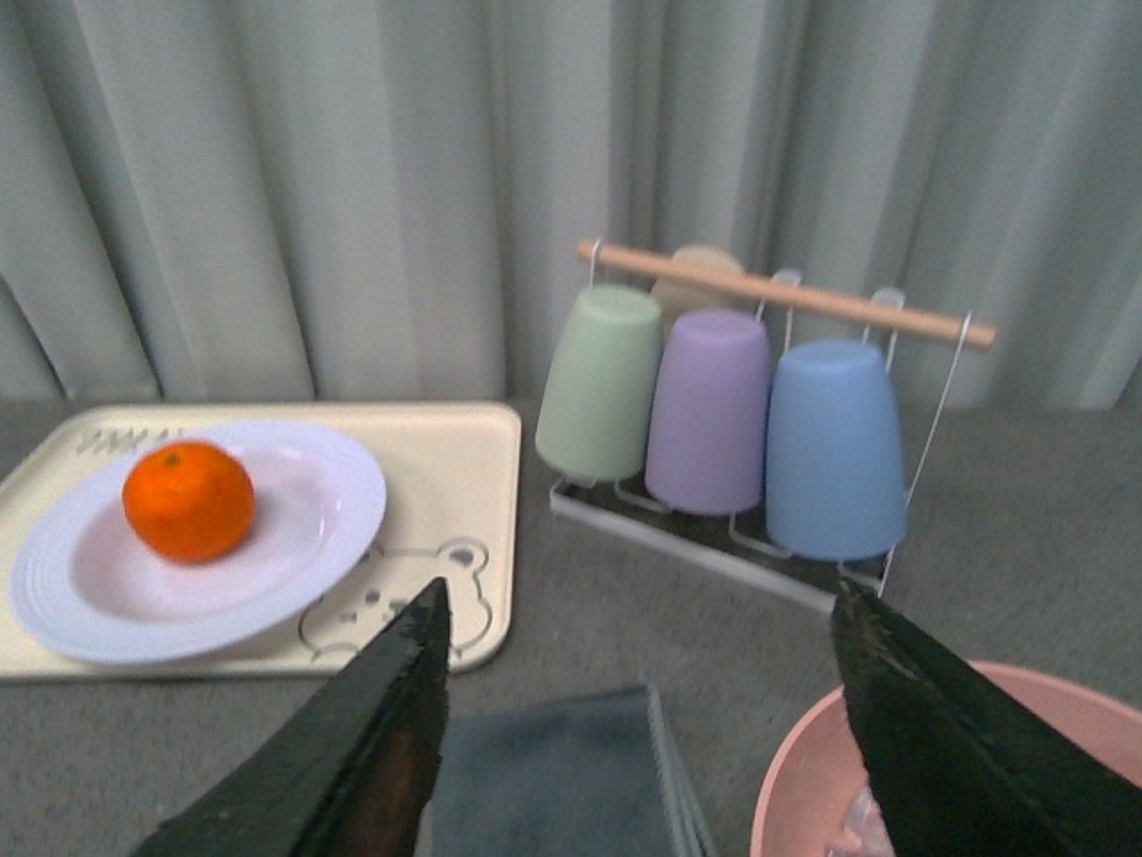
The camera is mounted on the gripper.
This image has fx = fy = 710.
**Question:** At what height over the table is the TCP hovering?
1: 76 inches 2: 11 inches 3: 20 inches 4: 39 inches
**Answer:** 2

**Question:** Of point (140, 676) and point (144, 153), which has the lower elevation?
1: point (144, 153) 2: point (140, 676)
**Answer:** 2

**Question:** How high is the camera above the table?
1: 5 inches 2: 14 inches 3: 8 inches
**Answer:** 2

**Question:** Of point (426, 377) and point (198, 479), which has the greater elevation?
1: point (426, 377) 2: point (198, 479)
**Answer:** 2

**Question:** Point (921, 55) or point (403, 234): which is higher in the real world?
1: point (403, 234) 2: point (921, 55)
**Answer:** 2

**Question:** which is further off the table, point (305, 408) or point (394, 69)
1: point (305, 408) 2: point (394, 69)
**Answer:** 2

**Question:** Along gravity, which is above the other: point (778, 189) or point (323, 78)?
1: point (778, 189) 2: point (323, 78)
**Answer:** 2

